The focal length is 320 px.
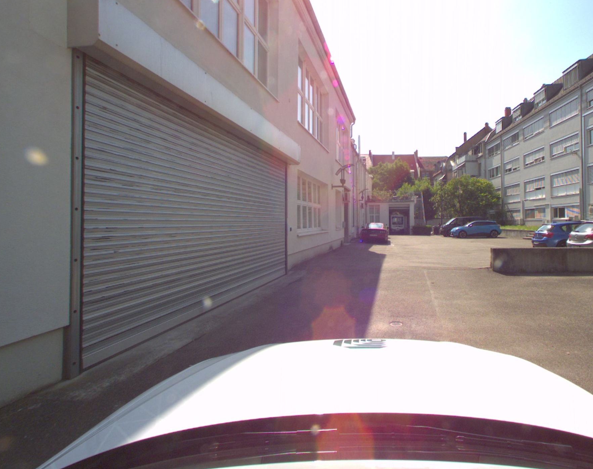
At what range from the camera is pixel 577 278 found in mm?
6759

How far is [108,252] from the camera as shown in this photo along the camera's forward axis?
4070mm

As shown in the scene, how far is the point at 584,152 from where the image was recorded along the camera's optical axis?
22.9 meters

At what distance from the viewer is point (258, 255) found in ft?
25.9

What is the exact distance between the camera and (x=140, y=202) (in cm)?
447

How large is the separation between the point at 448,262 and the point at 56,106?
10271 millimetres

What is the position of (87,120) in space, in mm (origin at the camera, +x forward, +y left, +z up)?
(3722, 2082, 1166)

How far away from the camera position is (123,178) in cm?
424

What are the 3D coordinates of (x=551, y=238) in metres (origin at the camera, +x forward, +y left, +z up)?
(12.31, -11.03, -0.22)

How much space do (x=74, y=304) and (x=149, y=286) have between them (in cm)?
98

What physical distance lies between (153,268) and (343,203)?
15.4 metres

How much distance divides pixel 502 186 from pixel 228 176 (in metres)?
43.2

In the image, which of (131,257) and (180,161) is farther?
(180,161)

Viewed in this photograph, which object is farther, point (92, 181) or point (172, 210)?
point (172, 210)

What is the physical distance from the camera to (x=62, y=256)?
3.56m

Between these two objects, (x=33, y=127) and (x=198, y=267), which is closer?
(x=33, y=127)

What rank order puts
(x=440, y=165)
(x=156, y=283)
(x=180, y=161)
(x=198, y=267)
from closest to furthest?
1. (x=156, y=283)
2. (x=180, y=161)
3. (x=198, y=267)
4. (x=440, y=165)

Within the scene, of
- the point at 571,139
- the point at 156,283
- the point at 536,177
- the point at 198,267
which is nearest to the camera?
the point at 156,283

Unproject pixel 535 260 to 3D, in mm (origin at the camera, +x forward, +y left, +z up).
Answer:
(7985, -6590, -729)

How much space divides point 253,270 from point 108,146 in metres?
4.18

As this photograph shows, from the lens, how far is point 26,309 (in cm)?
329

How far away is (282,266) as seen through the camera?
31.1ft

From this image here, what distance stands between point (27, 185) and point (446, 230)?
31026 mm
